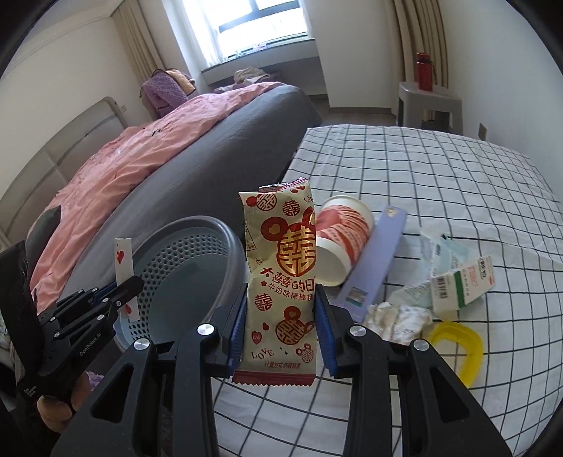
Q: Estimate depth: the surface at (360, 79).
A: 1383 millimeters
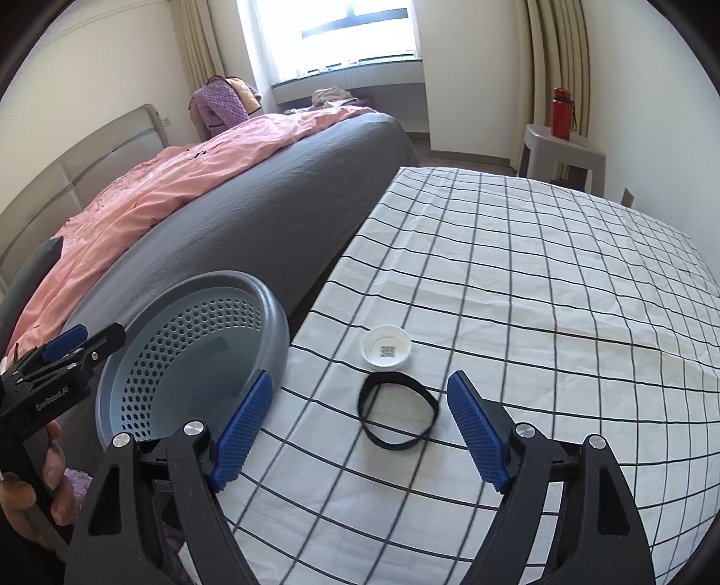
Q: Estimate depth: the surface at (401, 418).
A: 183 millimeters
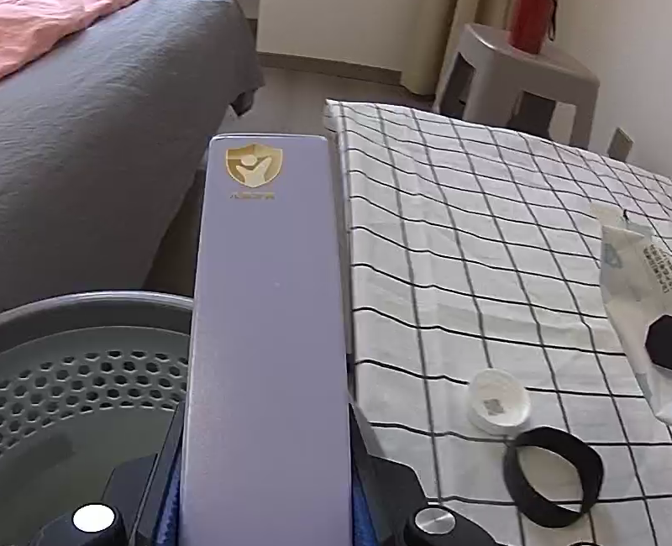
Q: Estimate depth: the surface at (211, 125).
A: 921 millimeters
